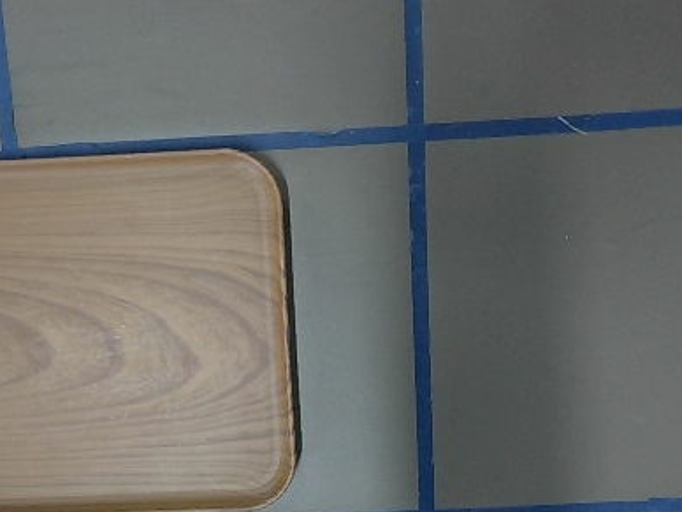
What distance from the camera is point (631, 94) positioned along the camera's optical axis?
48.7 centimetres

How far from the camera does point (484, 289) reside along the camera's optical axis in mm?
498

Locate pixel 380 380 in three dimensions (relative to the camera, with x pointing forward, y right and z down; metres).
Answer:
(0.503, 0.024, 0.077)

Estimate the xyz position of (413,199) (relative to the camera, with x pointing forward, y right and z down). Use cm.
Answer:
(49.1, 4.3, -3.3)

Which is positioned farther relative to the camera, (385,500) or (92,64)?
(385,500)

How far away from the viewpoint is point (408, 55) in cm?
48.2

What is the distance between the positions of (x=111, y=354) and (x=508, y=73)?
29.1 centimetres

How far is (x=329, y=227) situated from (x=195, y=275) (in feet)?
0.282

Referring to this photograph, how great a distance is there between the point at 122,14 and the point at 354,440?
29.1 centimetres

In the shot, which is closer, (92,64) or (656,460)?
(92,64)

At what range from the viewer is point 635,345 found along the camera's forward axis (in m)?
0.504

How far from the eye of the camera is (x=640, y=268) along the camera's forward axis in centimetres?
49.8

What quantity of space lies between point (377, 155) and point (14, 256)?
227 millimetres

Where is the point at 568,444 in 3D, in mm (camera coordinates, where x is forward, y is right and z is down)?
(510, 141, 117)

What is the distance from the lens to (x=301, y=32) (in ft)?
1.570

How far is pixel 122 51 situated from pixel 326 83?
12.1 cm

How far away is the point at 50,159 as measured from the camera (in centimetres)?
48.2

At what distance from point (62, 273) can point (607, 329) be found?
333mm

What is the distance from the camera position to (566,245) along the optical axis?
49.6 centimetres

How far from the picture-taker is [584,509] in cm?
51.5

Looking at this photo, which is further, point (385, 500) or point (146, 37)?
point (385, 500)
